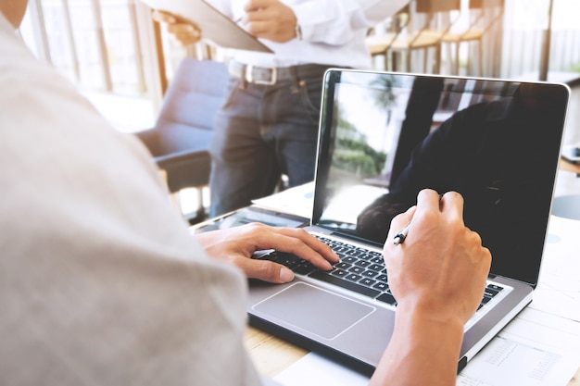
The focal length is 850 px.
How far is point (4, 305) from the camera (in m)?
0.557
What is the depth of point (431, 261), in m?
0.791
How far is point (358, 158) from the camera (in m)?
1.070
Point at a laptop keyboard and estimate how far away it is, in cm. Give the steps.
Location: (355, 271)
Edges: (255, 256), (492, 297)
Size in pixels = √((492 − 255)² + (297 − 256)²) = 241 px
Actual size ≈ 27.6 cm
Distance = focal length × actual size / size in pixels = 850 × 27.6 / 241 = 97.3 cm
